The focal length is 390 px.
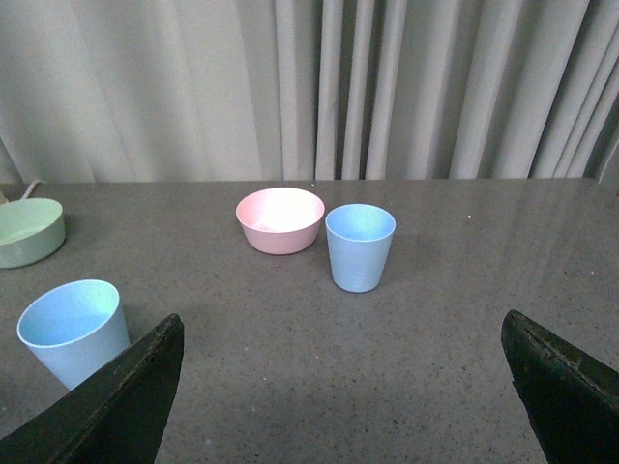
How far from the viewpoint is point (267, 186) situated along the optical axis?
698mm

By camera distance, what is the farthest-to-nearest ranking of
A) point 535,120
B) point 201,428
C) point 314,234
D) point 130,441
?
1. point 535,120
2. point 314,234
3. point 201,428
4. point 130,441

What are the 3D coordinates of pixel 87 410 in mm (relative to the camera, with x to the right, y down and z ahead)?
(-38, 30, 66)

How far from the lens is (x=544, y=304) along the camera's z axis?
0.433 m

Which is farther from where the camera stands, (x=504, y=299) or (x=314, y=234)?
(x=314, y=234)

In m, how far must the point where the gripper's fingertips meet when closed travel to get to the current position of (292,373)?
0.279

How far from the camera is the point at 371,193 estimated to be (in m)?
0.666

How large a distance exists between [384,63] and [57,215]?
0.528m

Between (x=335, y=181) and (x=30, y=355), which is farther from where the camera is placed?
(x=335, y=181)

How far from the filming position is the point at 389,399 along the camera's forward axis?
0.335m

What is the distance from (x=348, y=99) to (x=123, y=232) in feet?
1.350

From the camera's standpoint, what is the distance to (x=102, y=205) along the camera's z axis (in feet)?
2.084

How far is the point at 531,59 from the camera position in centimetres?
60.1

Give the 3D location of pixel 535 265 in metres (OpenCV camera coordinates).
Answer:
(0.292, 0.037, 0.496)

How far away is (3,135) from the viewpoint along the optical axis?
2.220 ft

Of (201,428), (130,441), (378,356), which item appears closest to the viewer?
(130,441)

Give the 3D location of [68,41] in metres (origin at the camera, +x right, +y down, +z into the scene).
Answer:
(-0.370, -0.300, 0.584)

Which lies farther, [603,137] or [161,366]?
[603,137]

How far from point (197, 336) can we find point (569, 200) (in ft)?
2.054

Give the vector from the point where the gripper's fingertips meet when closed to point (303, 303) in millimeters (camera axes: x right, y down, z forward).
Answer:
(-15, 53, 337)

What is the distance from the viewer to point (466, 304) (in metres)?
0.435

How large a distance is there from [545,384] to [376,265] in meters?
0.343

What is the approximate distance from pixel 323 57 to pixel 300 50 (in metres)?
0.037

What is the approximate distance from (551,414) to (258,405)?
0.288 m

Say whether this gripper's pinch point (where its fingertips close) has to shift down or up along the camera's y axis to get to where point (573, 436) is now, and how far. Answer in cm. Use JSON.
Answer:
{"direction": "down", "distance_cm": 1.8}

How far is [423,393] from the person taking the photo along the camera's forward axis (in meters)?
0.340

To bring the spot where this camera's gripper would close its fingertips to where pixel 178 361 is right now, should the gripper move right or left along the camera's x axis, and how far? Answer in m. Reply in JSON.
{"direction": "left", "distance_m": 0.040}
